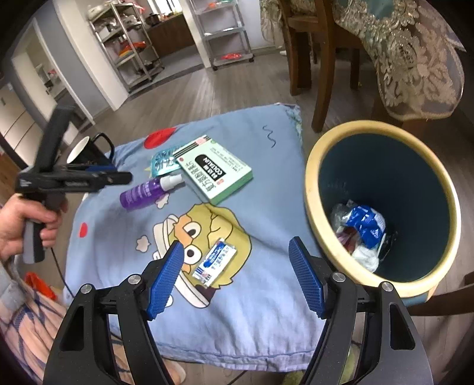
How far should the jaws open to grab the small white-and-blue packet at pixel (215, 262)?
approximately 1.0 in
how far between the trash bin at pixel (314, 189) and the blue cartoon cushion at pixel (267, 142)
approximately 5.0 in
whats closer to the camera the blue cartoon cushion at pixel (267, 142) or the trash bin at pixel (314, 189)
the trash bin
